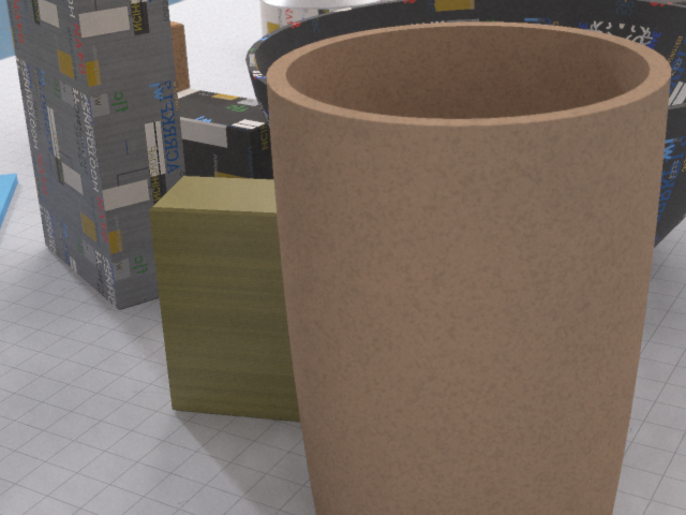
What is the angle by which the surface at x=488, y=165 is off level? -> 90 deg
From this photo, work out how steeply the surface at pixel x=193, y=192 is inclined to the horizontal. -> 0 deg
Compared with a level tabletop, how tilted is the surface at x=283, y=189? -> 89 deg
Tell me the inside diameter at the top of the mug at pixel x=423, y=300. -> 7.2 centimeters
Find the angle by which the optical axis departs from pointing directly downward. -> 66 deg
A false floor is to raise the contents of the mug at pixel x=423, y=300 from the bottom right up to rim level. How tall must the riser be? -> 10.1 centimeters
